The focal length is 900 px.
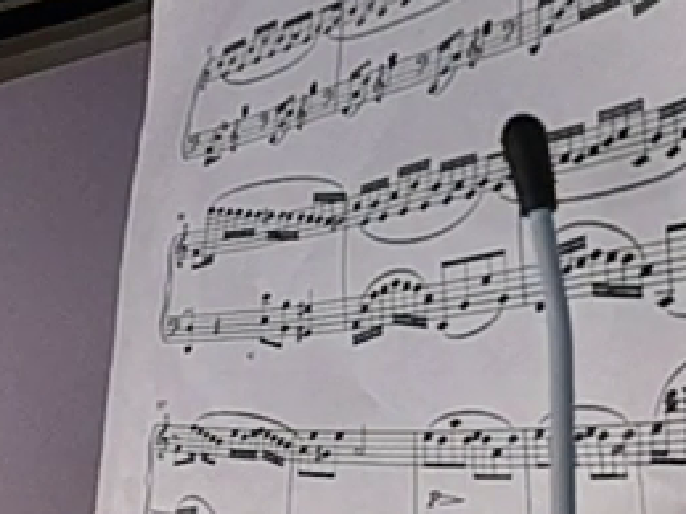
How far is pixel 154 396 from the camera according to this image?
0.221 meters

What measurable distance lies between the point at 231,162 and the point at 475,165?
7.6cm

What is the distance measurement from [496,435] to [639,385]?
2.6 cm

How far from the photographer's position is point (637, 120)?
0.123 metres

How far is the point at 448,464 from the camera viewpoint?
0.139 m

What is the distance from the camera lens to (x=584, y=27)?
0.134m

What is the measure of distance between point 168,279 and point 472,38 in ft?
0.346

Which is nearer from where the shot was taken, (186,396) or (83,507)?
(186,396)

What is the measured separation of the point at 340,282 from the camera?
6.67 inches

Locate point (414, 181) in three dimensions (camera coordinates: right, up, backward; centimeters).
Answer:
(1.3, 1.3, -15.8)

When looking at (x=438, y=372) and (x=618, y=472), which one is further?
(x=438, y=372)

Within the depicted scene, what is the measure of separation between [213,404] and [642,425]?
111 millimetres

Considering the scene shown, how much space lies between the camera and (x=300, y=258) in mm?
181

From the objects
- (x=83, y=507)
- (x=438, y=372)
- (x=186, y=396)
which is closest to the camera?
(x=438, y=372)

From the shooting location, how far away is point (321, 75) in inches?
7.30

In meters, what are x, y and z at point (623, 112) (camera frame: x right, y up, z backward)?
(0.041, 0.021, -0.126)

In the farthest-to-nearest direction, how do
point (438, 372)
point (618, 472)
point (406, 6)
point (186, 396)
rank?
point (186, 396) > point (406, 6) > point (438, 372) > point (618, 472)

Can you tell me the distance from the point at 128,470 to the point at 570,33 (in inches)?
6.09

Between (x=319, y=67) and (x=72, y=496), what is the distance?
0.644m

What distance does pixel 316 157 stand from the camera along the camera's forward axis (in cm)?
18.1

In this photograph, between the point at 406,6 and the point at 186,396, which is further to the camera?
the point at 186,396

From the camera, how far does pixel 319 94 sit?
18.4 cm

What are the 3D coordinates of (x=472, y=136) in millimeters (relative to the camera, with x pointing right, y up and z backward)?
(22, 20, -150)
